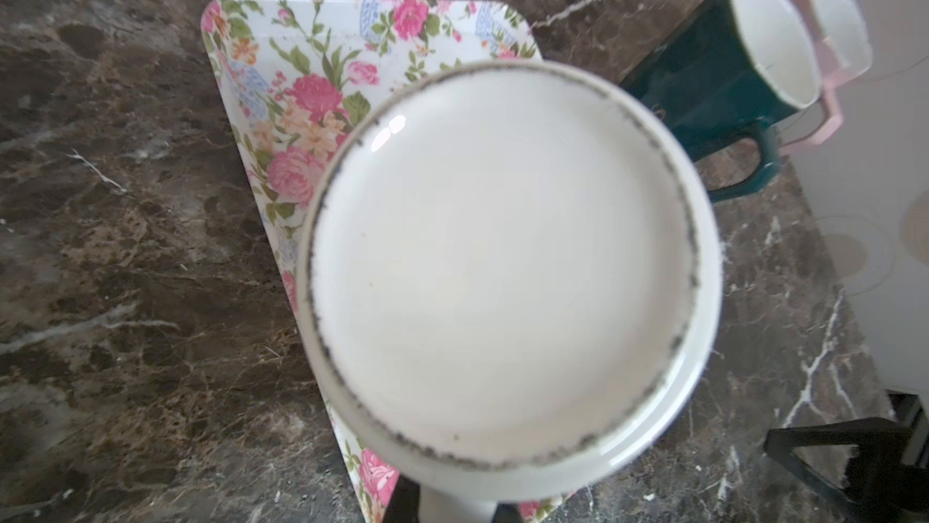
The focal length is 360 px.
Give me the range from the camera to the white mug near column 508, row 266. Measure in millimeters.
58 millimeters
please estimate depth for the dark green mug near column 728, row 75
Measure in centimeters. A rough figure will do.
20 centimeters
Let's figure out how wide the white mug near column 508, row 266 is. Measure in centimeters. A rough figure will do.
7 centimeters
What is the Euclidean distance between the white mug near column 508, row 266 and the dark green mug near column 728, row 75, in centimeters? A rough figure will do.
23 centimeters
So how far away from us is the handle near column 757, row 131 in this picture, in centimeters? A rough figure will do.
21 centimeters
